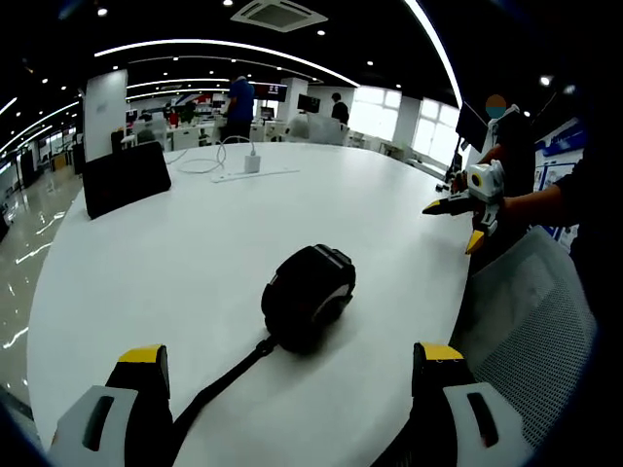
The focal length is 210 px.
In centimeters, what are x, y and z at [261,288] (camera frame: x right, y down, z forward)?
(-4.3, 4.9, 23.4)

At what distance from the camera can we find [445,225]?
20.30 inches

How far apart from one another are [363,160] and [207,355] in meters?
1.275

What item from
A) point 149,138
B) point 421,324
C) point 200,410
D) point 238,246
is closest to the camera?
point 200,410

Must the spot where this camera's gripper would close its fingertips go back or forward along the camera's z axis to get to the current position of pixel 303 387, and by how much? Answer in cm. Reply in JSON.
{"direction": "forward", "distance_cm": 3.2}

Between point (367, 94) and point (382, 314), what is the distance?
679.8 centimetres

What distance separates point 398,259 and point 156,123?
10.789 ft

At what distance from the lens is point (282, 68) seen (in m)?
4.239

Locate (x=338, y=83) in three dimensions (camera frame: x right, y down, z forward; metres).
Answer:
(1.253, -5.170, 4.991)

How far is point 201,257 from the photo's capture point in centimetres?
26.0

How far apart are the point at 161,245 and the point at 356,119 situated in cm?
675.1

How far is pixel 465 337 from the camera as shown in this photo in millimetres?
209

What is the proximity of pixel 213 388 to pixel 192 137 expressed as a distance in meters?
3.445

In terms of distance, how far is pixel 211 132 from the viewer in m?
2.858

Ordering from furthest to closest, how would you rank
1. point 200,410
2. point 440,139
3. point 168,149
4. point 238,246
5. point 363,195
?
point 440,139
point 168,149
point 363,195
point 238,246
point 200,410

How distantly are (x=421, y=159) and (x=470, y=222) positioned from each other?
500.8 centimetres

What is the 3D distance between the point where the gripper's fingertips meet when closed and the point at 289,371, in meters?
0.069

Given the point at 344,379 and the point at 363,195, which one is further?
the point at 363,195

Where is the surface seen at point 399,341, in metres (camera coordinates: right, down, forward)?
(0.113, 0.106, 0.195)

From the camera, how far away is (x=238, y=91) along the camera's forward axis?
213.8 cm

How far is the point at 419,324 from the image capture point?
8.44 inches

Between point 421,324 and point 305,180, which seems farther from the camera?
point 305,180

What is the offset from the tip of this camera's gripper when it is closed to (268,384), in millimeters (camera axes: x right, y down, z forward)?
(-29, 59, 30)

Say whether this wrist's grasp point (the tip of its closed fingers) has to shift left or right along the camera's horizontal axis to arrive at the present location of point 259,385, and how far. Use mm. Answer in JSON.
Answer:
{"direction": "left", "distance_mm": 37}

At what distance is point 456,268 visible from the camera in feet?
1.082

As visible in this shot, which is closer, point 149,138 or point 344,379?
point 344,379

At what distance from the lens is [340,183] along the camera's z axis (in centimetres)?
62.3
